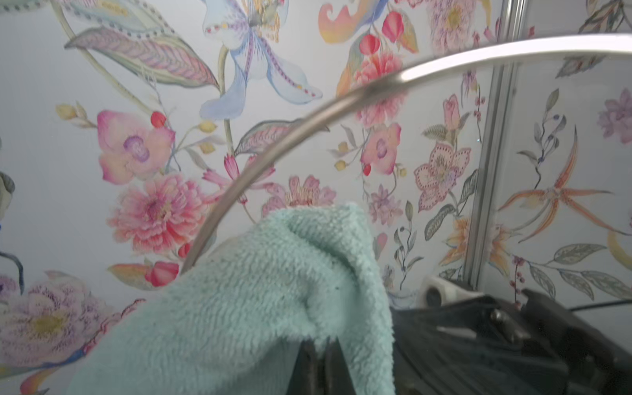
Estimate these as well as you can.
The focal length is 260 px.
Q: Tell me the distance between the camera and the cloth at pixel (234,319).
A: 8 cm.
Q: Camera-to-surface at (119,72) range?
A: 32 cm.
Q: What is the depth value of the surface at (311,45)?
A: 41 cm.
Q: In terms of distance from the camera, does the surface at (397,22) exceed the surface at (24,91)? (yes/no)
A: Yes.
